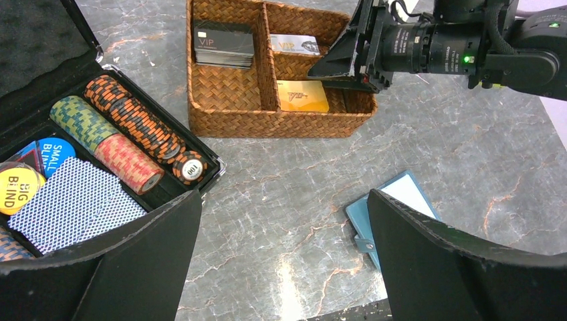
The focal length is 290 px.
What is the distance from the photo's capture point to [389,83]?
0.389 m

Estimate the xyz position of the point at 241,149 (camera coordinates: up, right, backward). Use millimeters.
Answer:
(18, -67, -418)

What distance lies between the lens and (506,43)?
0.861ft

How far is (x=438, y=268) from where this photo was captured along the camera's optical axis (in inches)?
3.17

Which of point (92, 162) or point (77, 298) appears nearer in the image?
point (77, 298)

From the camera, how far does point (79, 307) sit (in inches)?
2.44

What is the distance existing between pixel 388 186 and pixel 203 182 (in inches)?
11.13

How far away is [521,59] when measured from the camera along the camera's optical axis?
25.6cm

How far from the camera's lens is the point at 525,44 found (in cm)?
25.8

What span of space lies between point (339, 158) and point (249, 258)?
0.680ft

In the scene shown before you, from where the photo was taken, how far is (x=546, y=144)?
64.6 centimetres

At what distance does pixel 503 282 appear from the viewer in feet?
0.186

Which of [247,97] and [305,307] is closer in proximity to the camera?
[305,307]

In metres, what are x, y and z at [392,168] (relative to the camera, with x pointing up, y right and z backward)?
(-0.011, 0.175, -0.489)

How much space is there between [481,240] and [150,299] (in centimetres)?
10.5

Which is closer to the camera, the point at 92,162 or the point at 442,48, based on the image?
the point at 442,48

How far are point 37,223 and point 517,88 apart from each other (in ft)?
1.616
